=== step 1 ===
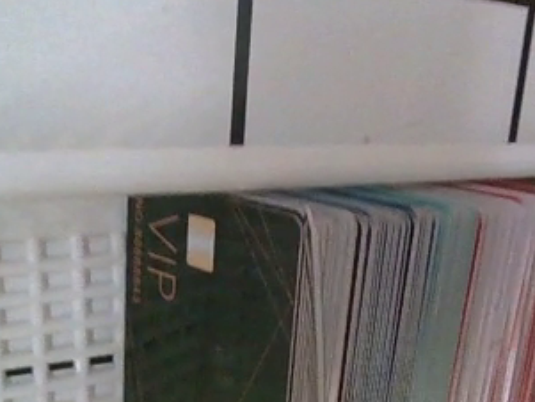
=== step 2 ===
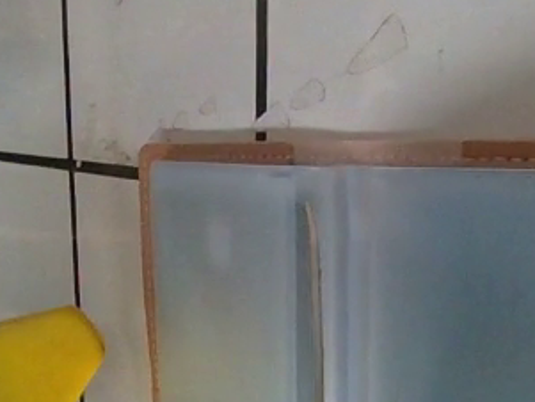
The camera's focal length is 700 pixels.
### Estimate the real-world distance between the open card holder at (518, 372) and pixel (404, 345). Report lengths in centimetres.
The open card holder at (518, 372) and pixel (404, 345) are 2.2 centimeters apart.

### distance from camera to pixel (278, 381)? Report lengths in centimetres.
Along the camera's viewing axis, pixel (278, 381) is 14.9 centimeters out.

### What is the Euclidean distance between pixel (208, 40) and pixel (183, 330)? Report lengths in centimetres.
The segment joining pixel (208, 40) and pixel (183, 330) has a length of 7.2 centimeters.

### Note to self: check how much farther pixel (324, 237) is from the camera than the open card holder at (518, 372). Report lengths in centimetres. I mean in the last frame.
The camera's distance to pixel (324, 237) is greater than its distance to the open card holder at (518, 372) by 3.1 centimeters.

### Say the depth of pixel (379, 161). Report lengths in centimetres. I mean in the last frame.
The image puts pixel (379, 161) at a depth of 13.6 centimeters.

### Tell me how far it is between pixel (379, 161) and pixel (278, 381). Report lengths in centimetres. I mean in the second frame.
A straight line from pixel (379, 161) to pixel (278, 381) would be 5.2 centimeters long.

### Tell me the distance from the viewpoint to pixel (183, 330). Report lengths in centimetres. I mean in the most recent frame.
The depth of pixel (183, 330) is 17.7 centimeters.

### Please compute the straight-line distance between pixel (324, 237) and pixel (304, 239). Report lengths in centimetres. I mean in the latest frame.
The estimated distance from pixel (304, 239) to pixel (324, 237) is 0.5 centimeters.

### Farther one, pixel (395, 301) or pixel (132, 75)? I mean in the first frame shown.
Looking at pixel (395, 301) and pixel (132, 75), the one further back is pixel (132, 75).

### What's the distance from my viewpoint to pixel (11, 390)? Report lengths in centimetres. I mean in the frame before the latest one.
The z-distance from the camera to pixel (11, 390) is 16.1 centimeters.

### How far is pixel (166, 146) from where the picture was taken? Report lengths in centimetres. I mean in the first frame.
The camera sees pixel (166, 146) at a depth of 17.2 centimeters.

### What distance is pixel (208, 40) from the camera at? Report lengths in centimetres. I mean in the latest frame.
The depth of pixel (208, 40) is 17.7 centimeters.

